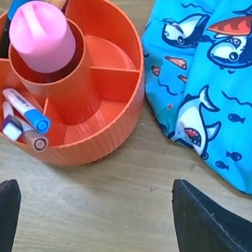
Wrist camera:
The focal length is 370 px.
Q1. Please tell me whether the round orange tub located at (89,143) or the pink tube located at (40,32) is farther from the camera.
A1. the round orange tub

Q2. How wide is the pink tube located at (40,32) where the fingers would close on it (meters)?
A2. around 0.041 meters

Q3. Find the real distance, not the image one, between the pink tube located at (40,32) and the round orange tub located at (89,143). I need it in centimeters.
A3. around 9.5 centimeters

